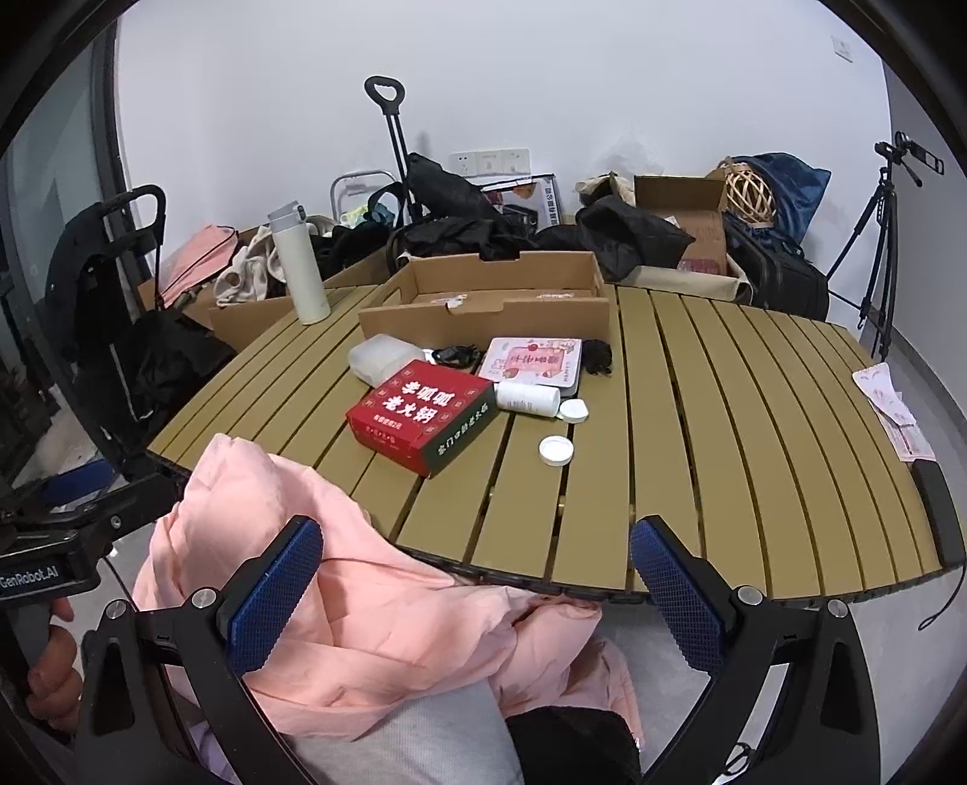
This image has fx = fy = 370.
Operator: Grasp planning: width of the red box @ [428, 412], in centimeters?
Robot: 11.4 cm
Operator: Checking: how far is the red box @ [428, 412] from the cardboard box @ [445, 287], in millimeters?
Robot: 366 mm
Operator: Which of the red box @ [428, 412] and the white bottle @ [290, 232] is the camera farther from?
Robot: the white bottle
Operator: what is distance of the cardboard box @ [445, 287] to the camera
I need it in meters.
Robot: 0.624 m
